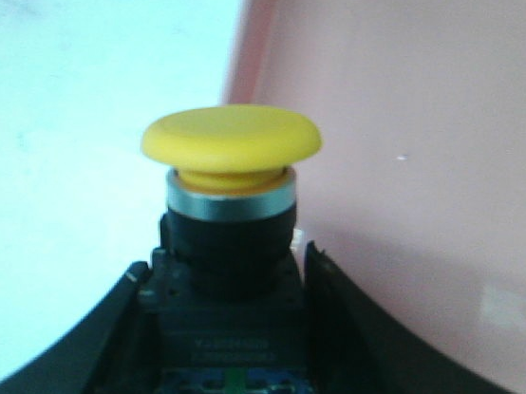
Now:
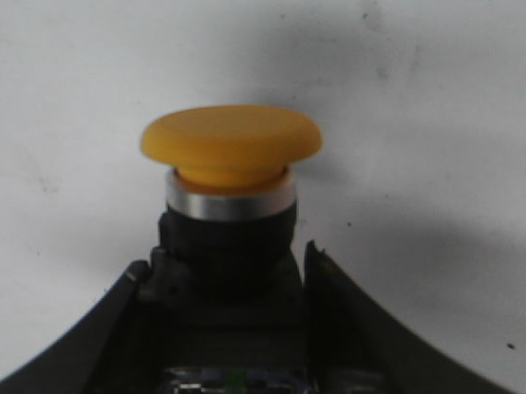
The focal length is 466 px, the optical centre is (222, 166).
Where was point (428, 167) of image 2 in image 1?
[44, 219]
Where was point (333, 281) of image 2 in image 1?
on the gripper
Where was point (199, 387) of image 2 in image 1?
moved
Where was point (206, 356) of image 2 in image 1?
moved
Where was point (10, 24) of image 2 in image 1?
out of view
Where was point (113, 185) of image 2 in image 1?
out of view
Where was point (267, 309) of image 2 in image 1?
moved
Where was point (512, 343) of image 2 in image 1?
hidden
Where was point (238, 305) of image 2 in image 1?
moved
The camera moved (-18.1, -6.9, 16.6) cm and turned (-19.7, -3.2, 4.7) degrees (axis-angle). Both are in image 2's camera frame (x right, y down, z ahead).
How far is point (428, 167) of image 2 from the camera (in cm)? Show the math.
In image 1: (44, 219)
Lens distortion: small
Corrected for the turn = (44, 219) rotated by (19.7, 3.2, -4.7) degrees = (69, 71)
Shift in x = 69 - 428 = -359 px
Pixels from centre = 69 - 222 = -153 px
Depth = (focal length × move right - pixels from centre × move ahead) / shift = (466 × (-18.1) - (-153) × 16.6) / (-359) = (-8434.6 - (-2539.8)) / (-359) = -5894.8 / (-359) = 16.4 cm
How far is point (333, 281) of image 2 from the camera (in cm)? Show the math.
In image 1: it moves with the camera, so can't triangulate
Depth by eye ≈ 9.7 cm
